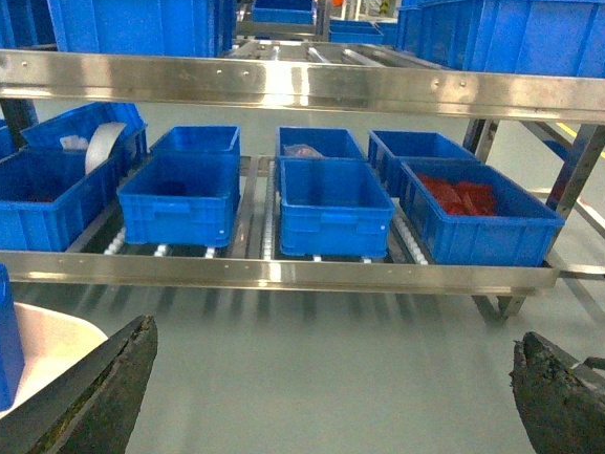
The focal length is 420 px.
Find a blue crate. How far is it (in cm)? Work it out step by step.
Position in the image: (341, 220)
Opposite edges: (281, 206), (393, 209)
Size in pixels = sqrt((393 - 281)**2 + (209 - 206)**2) = 112 px
Real size ~ 31.4 cm
Depth = focal length * real size / size in pixels = 420 * 31.4 / 112 = 117.8 cm
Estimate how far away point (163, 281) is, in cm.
120.5
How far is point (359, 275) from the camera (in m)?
1.203
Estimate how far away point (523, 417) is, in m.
0.105
